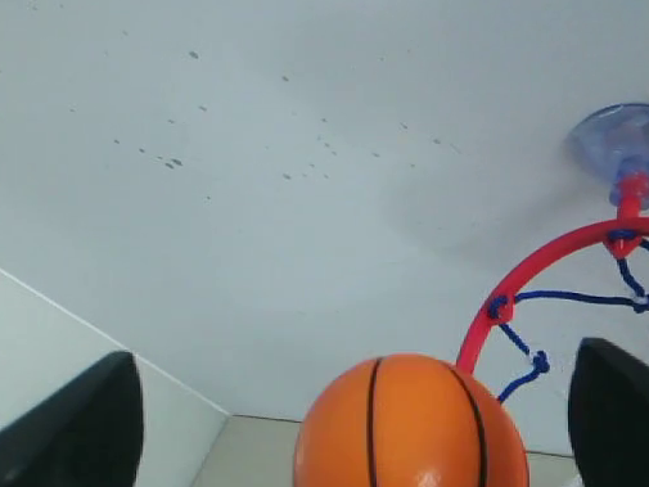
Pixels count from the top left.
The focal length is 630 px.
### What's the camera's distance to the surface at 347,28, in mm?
~194 mm.

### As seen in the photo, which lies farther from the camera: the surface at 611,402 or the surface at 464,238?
The surface at 464,238.

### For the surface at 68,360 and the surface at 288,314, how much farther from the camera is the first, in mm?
~347 mm.

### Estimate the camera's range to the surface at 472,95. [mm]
~195 mm.

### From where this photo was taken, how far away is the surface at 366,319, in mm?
~383 mm.

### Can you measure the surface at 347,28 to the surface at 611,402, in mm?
~139 mm.

